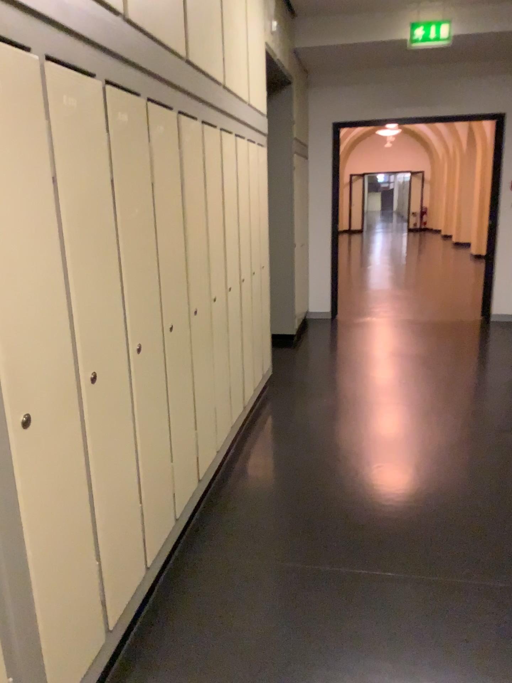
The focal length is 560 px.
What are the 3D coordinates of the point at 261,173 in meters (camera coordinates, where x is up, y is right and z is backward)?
(1.04, 0.04, -3.65)

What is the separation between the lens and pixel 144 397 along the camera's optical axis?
6.15 feet

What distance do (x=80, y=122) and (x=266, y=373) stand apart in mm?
2891

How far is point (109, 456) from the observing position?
5.42 feet

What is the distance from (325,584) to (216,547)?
1.65 feet

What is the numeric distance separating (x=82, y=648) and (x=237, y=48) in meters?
2.91

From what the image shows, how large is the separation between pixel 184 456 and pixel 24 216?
1.37m

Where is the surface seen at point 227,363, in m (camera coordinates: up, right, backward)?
(-0.15, -0.15, -3.00)

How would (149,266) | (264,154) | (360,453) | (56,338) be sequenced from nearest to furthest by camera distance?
1. (56,338)
2. (149,266)
3. (360,453)
4. (264,154)

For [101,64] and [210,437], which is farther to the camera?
[210,437]

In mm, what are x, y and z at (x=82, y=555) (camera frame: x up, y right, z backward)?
(-593, -463, -1513)

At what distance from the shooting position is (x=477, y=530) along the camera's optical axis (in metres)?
2.44

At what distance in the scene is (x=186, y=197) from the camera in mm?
2266

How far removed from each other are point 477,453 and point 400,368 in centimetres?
149

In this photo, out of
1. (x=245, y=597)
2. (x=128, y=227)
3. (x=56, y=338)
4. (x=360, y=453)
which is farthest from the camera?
(x=360, y=453)

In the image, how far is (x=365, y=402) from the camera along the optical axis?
3.95 meters

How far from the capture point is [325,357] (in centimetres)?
495

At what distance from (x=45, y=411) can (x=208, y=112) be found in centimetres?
173

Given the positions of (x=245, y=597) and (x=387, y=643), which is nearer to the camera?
(x=387, y=643)

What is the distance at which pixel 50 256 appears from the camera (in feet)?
4.34

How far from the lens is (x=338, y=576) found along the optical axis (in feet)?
7.13

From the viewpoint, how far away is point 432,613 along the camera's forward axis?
197cm
